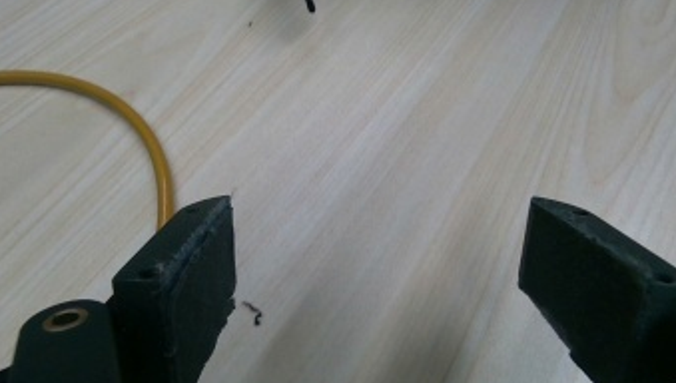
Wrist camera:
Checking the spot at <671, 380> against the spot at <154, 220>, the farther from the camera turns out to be the spot at <154, 220>.
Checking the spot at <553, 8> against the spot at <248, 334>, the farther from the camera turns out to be the spot at <553, 8>.
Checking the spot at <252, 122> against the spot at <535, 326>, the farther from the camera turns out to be the spot at <252, 122>.
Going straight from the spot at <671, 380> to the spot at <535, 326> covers 2.3 inches.
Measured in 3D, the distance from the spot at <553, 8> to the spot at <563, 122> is 2.6 inches.
